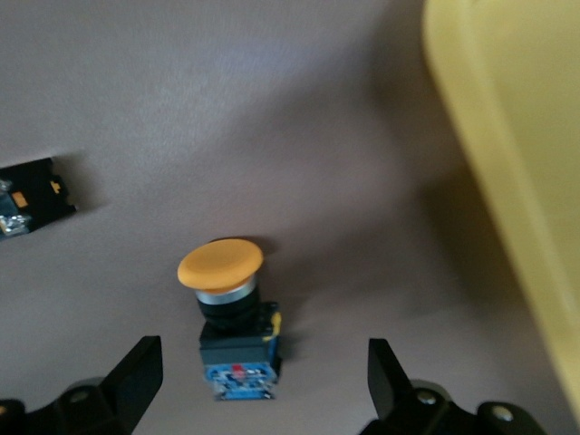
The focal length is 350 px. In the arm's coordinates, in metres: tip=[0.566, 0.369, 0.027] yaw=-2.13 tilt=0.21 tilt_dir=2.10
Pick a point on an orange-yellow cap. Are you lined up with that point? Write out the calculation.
Orange-yellow cap: pixel (220, 266)
Going straight down, the gripper lands at: (271, 336)
Gap right in the picture ≈ -0.022 m
Gap up in the picture ≈ 0.037 m
Picture right, in the arm's axes = (cos(yaw), sin(yaw)) = (cos(-2.13), sin(-2.13)) = (-0.531, -0.848)
Picture up, in the arm's axes = (-sin(yaw), cos(yaw)) = (0.848, -0.531)
Move = gap right × picture right + gap up × picture up = -0.022 × (-0.531, -0.848) + 0.037 × (0.848, -0.531) = (0.043, -0.001) m
Goal = tip + move = (0.566, 0.369) + (0.043, -0.001) = (0.609, 0.368) m
Distance to move = √(0.043² + (-0.001)²) = 0.043 m
Lined up (within 0.02 m)? 0.043 ≥ 0.02, so no
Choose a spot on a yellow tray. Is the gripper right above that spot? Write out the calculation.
Yellow tray: pixel (504, 58)
Going straight down, the gripper lands at: (271, 336)
Gap right in the picture ≈ 0.099 m
Gap up in the picture ≈ 0.126 m
Picture right, in the arm's axes = (cos(yaw), sin(yaw)) = (cos(-2.13), sin(-2.13)) = (-0.531, -0.848)
Picture up, in the arm's axes = (-sin(yaw), cos(yaw)) = (0.848, -0.531)
Move = gap right × picture right + gap up × picture up = 0.099 × (-0.531, -0.848) + 0.126 × (0.848, -0.531) = (0.054, -0.151) m
Goal = tip + move = (0.566, 0.369) + (0.054, -0.151) = (0.620, 0.218) m
Distance to move = √(0.054² + (-0.151)²) = 0.160 m
Lined up (within 0.02 m)? 0.160 ≥ 0.02, so no
